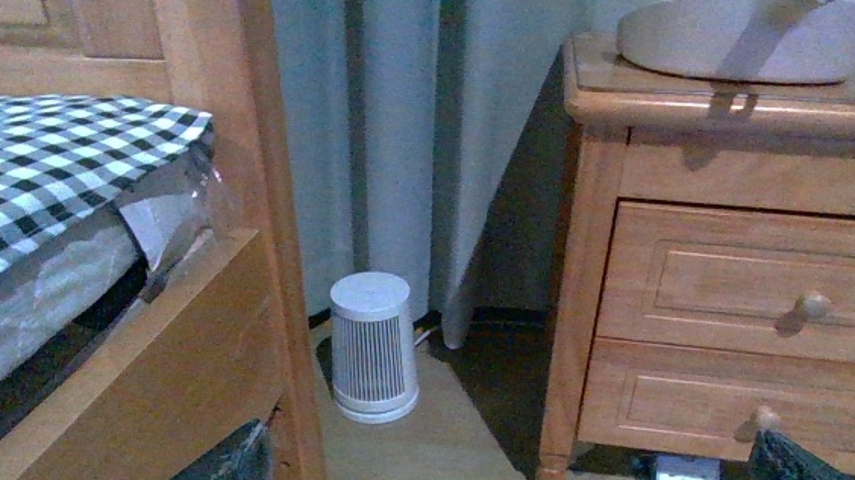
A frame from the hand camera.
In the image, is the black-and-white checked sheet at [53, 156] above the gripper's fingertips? Yes
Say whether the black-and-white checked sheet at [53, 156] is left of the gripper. Yes
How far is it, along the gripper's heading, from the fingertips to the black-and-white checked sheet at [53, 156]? 23.8 cm
